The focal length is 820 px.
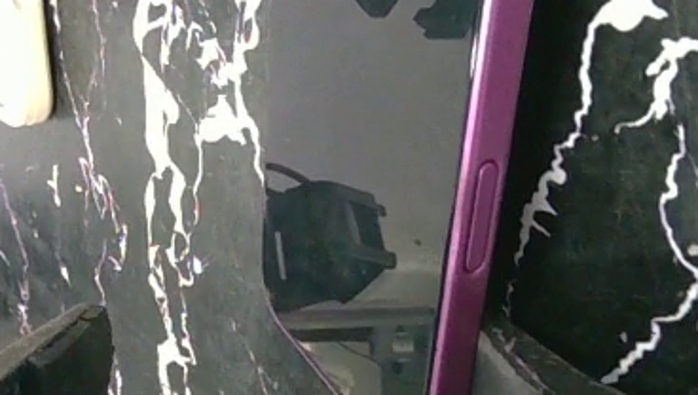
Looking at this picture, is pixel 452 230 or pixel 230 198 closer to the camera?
pixel 452 230

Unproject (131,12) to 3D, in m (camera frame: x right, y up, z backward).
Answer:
(-0.059, 0.050, -0.222)

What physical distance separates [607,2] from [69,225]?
21.9cm

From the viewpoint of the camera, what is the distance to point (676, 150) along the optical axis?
0.117 meters

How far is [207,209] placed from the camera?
215mm

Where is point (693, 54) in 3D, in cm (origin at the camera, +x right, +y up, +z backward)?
(4.6, 1.9, -11.3)

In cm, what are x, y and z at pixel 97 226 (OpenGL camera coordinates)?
(-8.3, -1.0, -26.9)

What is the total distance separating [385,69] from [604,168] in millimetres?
37

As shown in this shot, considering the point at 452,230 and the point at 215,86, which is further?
the point at 215,86

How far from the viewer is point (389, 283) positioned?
0.140 metres

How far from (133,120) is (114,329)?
0.269 feet

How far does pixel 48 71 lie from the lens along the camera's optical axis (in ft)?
0.870

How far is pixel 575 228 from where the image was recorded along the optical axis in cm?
13.2

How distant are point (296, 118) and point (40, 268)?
201 mm

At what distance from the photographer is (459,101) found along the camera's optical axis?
0.399ft

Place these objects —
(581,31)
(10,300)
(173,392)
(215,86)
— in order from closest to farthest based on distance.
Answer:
(581,31) → (215,86) → (173,392) → (10,300)

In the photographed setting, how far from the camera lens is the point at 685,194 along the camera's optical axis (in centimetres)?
11.8

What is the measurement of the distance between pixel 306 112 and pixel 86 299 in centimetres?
17.0

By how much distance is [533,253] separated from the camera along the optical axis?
5.50 inches

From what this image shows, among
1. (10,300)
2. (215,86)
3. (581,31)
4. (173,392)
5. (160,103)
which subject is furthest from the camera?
(10,300)

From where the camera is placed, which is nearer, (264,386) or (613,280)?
(613,280)

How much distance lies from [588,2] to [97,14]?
0.159 m

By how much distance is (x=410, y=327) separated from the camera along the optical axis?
0.449 ft
